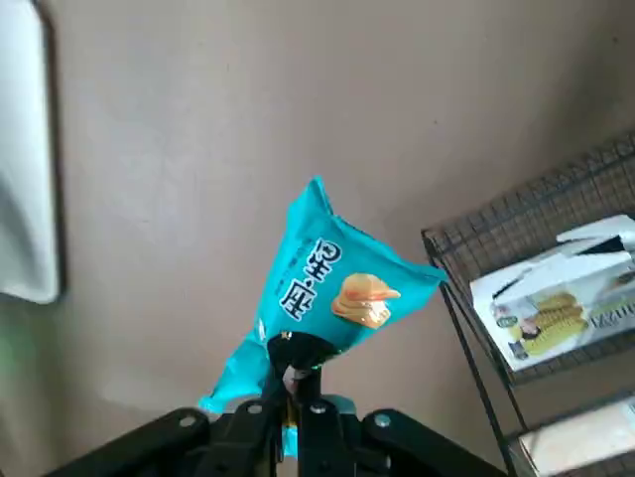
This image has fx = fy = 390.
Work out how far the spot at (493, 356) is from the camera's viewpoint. 17.2in
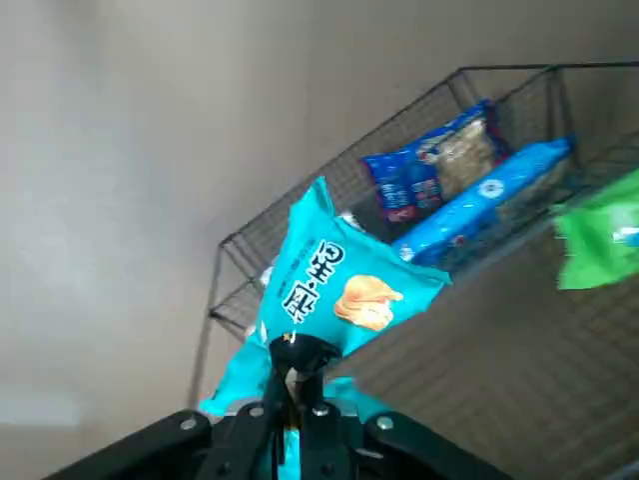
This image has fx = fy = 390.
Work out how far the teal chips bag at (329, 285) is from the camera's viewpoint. 5.3in
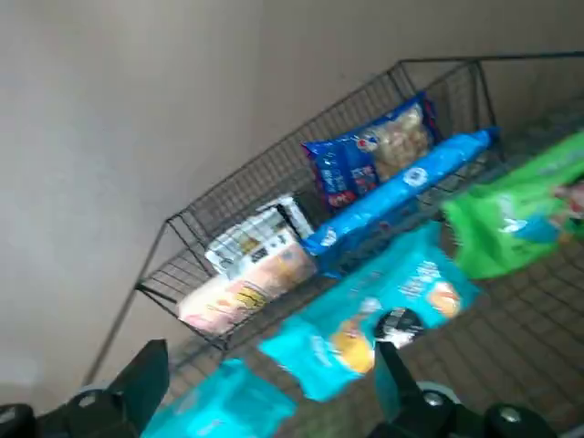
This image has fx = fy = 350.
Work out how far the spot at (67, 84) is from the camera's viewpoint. 21.3in
